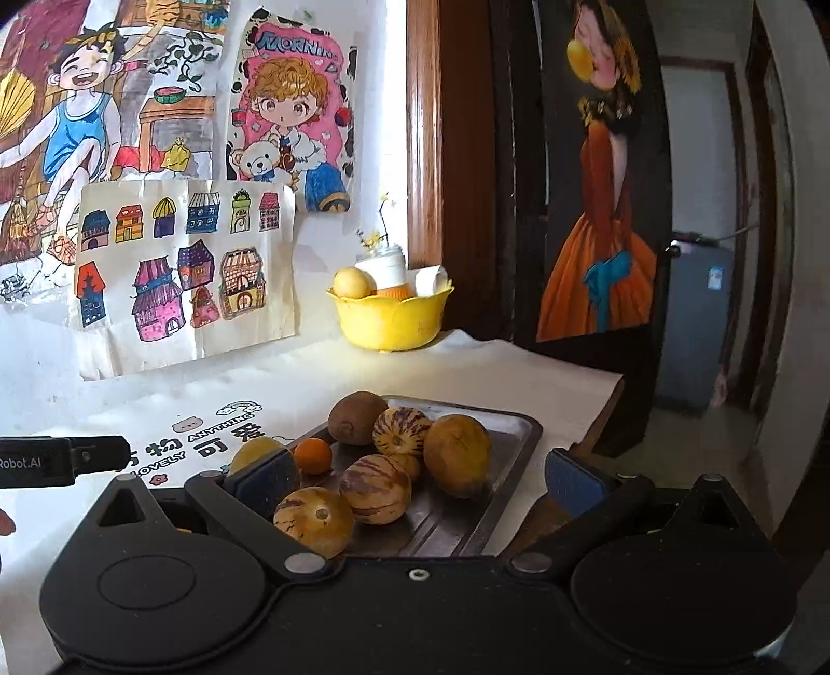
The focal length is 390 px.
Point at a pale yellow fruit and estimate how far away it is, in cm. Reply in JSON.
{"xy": [353, 283], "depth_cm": 55.9}
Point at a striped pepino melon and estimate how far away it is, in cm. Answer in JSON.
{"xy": [402, 431], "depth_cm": 31.2}
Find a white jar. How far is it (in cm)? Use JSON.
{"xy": [387, 268], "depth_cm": 59.1}
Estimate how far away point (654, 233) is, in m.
1.105
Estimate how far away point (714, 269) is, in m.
1.363
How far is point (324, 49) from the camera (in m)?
0.521
